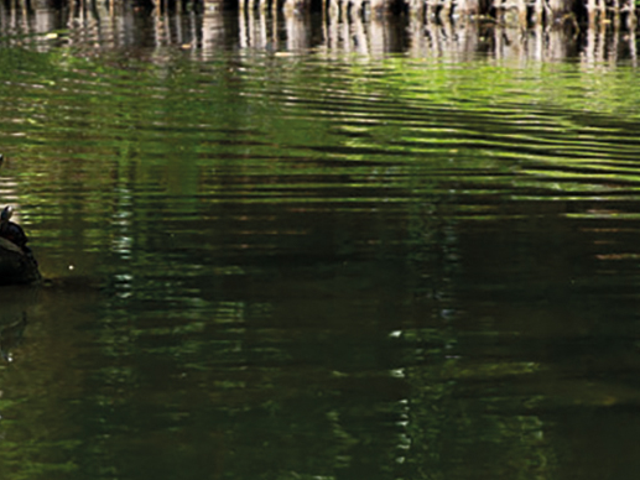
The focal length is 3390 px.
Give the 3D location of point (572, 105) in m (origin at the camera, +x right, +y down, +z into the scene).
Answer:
(2.39, -1.27, 32.13)

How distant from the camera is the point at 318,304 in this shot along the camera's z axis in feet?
54.5

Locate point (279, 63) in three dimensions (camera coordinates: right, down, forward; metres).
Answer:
(-0.48, -2.08, 39.94)

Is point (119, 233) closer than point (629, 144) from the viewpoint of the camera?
Yes

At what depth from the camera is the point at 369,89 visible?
3480cm

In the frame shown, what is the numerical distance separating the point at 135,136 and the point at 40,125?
1.46 metres

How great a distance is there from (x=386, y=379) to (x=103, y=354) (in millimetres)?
1434

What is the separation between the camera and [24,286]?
57.3 feet

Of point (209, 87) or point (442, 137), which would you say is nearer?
point (442, 137)

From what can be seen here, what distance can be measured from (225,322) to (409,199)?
636 centimetres

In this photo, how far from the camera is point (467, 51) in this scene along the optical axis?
43974mm

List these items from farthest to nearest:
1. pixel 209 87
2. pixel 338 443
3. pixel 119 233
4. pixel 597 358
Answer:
pixel 209 87, pixel 119 233, pixel 597 358, pixel 338 443

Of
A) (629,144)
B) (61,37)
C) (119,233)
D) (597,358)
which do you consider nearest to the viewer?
(597,358)

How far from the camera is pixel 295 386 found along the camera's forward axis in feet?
45.6

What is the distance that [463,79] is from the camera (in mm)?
36849

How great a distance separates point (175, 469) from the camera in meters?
12.0

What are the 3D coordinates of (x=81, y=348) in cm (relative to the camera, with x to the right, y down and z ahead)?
(-106, 48, 1507)

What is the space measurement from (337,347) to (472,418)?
2100 mm

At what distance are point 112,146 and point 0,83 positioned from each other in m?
8.75

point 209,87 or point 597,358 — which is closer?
point 597,358

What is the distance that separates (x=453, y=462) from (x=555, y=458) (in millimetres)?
376

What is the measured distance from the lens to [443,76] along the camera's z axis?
1480 inches

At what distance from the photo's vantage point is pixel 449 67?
130 ft
